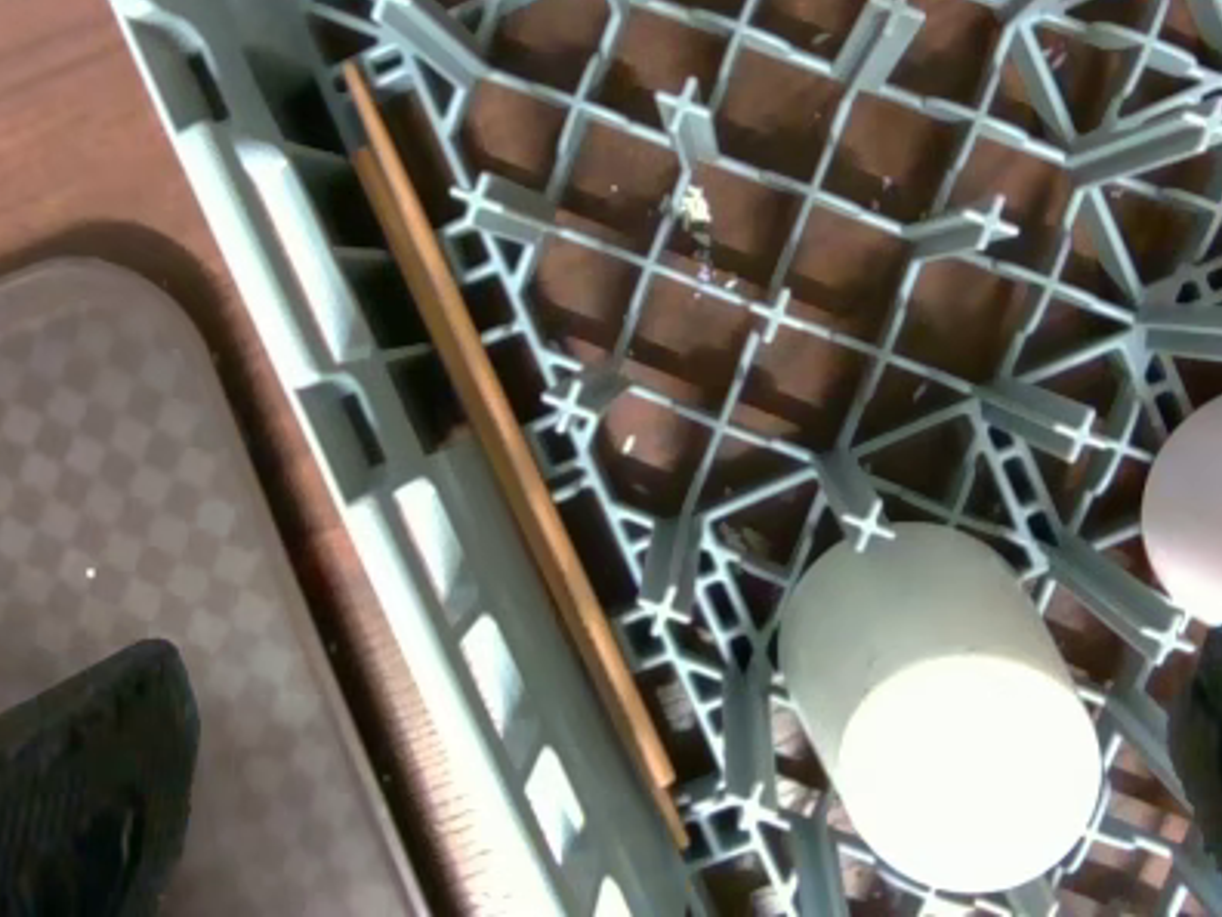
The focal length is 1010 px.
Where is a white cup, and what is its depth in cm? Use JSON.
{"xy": [921, 665], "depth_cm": 22.1}
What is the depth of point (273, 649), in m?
0.339
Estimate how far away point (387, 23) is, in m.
0.297
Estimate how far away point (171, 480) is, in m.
0.338
